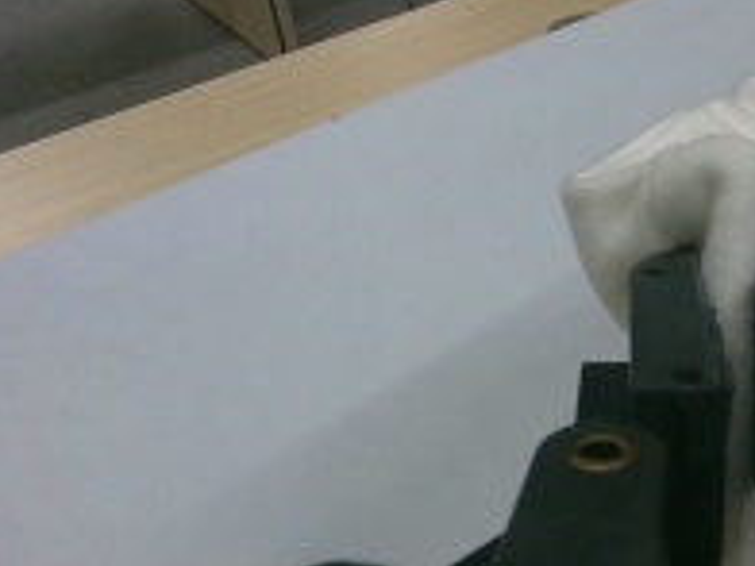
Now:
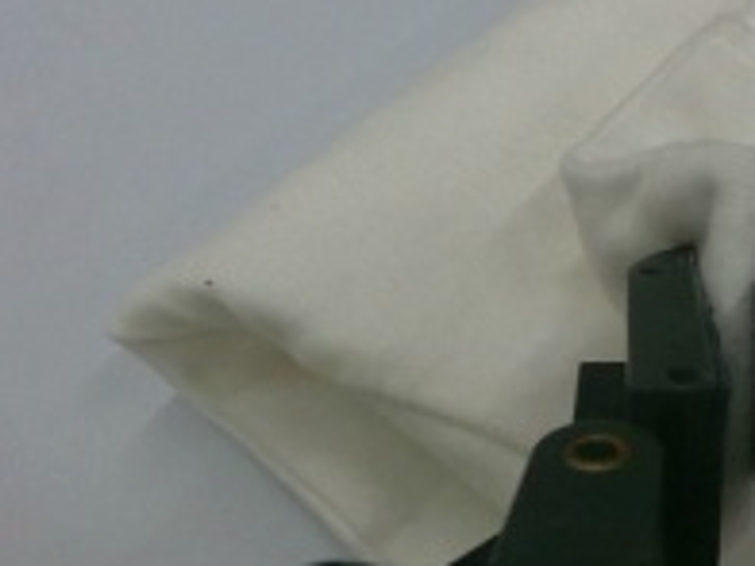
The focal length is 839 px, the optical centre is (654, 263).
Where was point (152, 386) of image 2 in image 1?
out of view
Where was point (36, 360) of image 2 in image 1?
out of view
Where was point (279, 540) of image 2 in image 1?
out of view
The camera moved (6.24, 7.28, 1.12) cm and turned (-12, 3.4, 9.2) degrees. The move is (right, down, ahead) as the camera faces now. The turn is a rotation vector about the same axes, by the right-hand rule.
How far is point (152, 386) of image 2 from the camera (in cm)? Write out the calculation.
Match in image 1: out of view, so can't triangulate
Depth by eye ~ 15.6 cm
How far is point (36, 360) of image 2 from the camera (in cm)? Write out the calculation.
Match in image 1: out of view, so can't triangulate
Depth by eye ~ 16.0 cm
